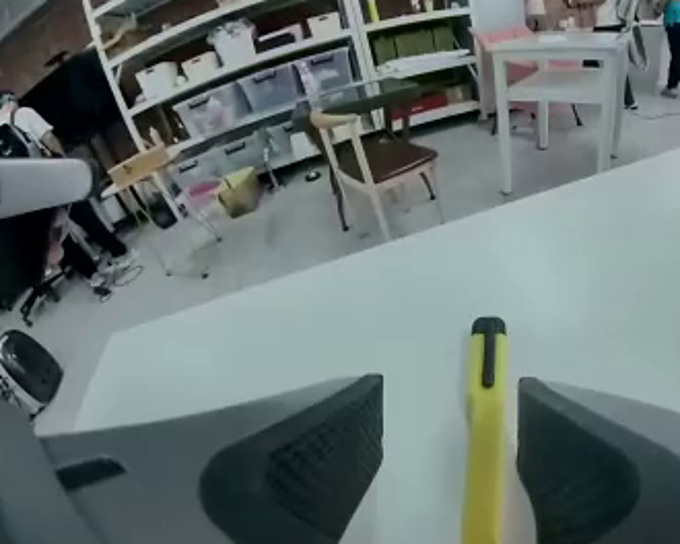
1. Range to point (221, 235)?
234.1 cm.
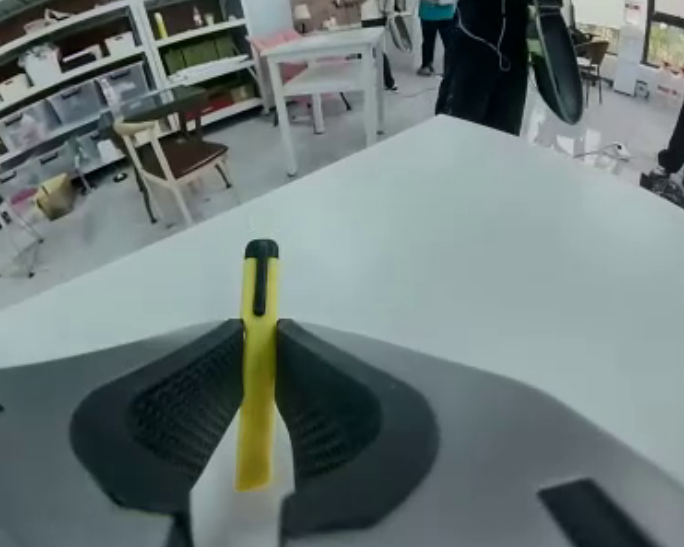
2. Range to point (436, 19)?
246.9 cm.
